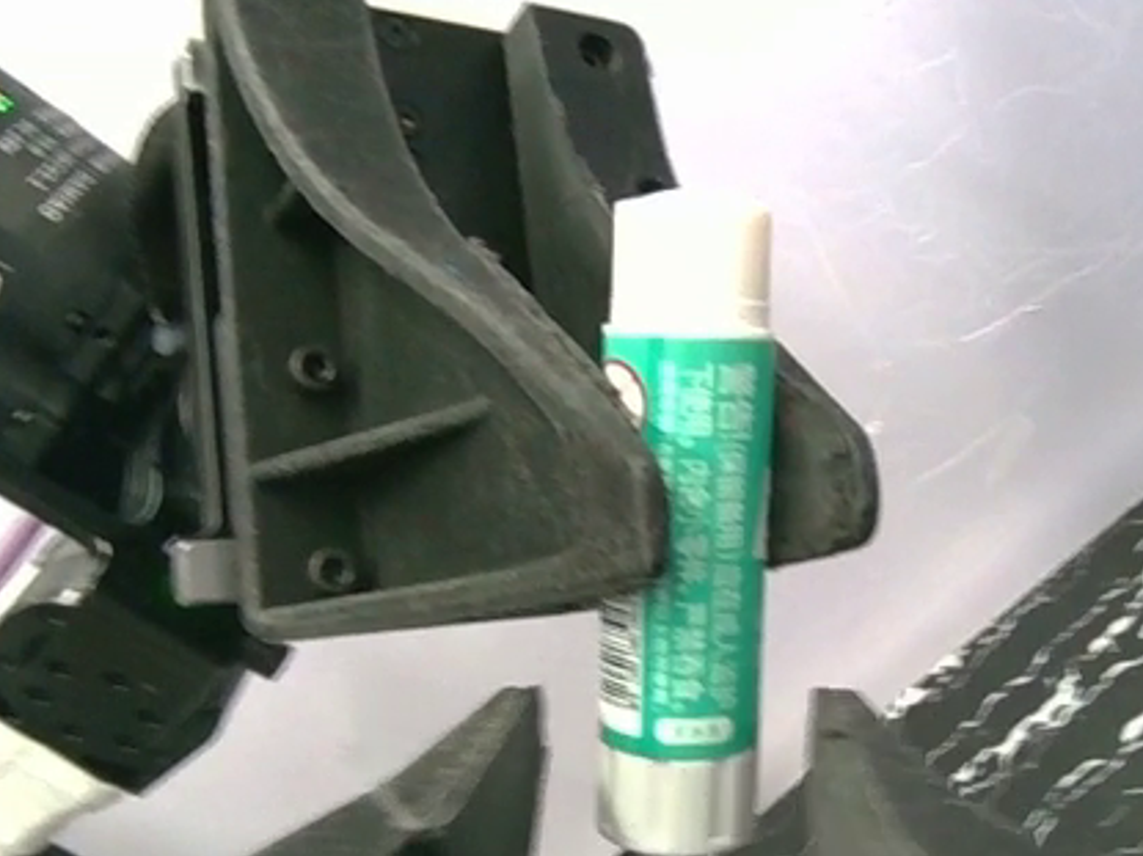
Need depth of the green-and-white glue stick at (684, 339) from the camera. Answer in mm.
127 millimetres
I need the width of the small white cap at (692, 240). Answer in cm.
1.7 centimetres
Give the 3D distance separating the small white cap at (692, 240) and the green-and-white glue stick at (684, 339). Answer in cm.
1.1 centimetres
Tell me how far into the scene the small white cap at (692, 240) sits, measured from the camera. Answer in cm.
12.7 centimetres
